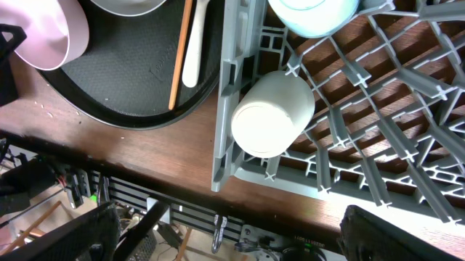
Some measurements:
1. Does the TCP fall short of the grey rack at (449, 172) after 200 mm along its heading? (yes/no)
no
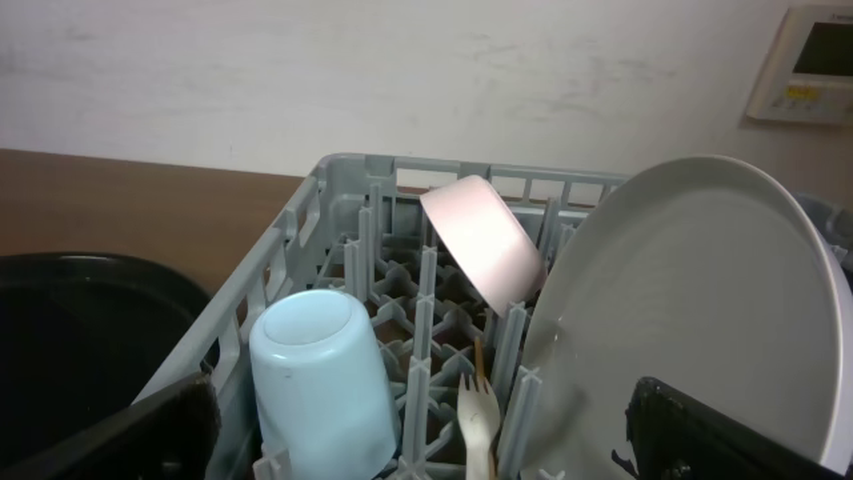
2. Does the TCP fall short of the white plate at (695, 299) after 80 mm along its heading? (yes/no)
yes
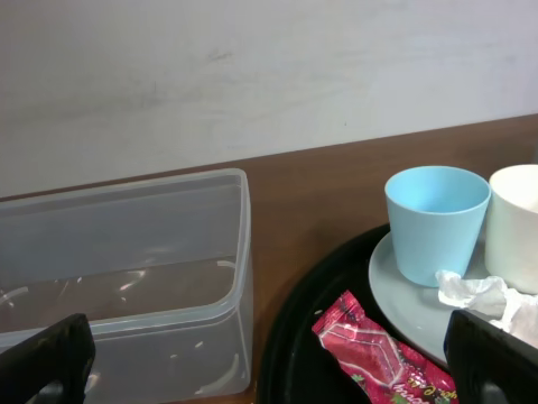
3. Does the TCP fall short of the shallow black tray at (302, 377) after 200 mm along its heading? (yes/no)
no
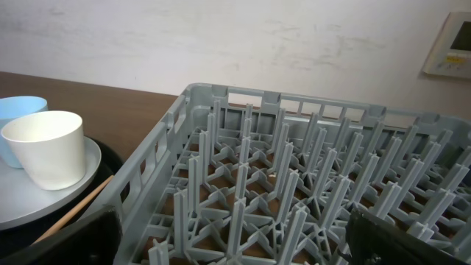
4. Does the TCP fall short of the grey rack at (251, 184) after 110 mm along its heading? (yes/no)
yes
